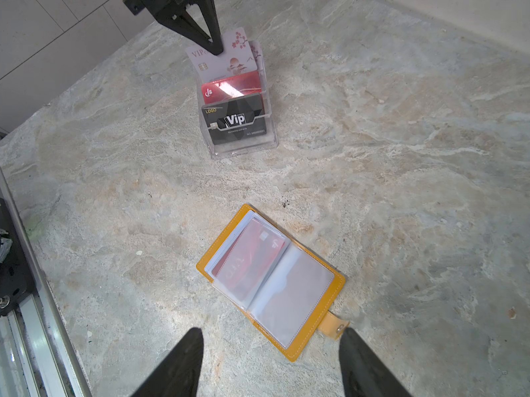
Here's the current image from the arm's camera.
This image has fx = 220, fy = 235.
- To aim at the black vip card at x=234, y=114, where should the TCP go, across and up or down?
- Left 4.3 centimeters / up 6.2 centimeters.
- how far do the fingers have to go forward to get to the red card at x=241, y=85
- 30.2 centimeters.
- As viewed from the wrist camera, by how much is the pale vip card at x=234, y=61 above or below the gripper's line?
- Up 12.5 centimeters.
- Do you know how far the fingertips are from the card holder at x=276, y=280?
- 17.9 centimeters.
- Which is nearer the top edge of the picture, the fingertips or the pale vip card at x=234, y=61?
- The pale vip card at x=234, y=61.
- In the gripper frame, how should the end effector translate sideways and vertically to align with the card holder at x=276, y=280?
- Right 1.4 centimeters / down 10.2 centimeters.
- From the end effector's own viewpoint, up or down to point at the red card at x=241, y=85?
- Up.
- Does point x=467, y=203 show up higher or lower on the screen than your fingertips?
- Higher.
